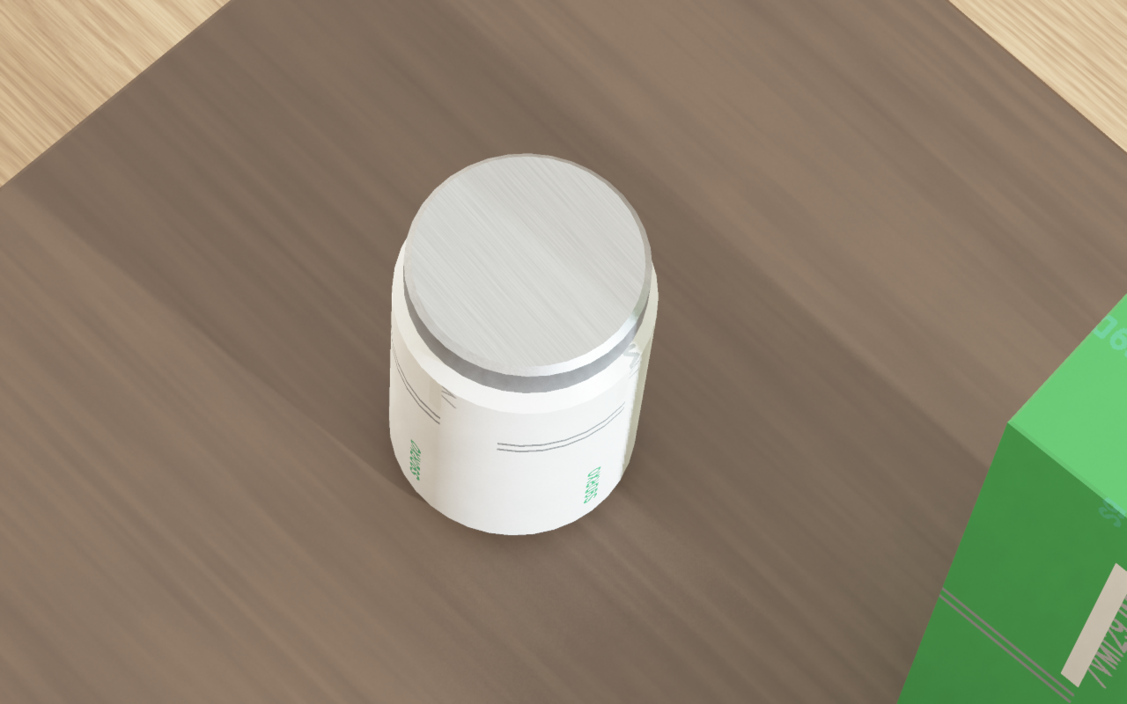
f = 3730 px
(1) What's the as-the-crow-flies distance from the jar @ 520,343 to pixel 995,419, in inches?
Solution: Roughly 7.5 inches in a straight line.
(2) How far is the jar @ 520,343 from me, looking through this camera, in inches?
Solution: Its depth is about 39.5 inches.
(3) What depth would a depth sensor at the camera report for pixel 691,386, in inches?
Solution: Somewhere near 44.3 inches.
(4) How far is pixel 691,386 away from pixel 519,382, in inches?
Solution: Around 5.1 inches, point to point.
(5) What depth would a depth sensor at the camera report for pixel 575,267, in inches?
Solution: Looks like 39.9 inches.
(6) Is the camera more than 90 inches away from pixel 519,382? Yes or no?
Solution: no
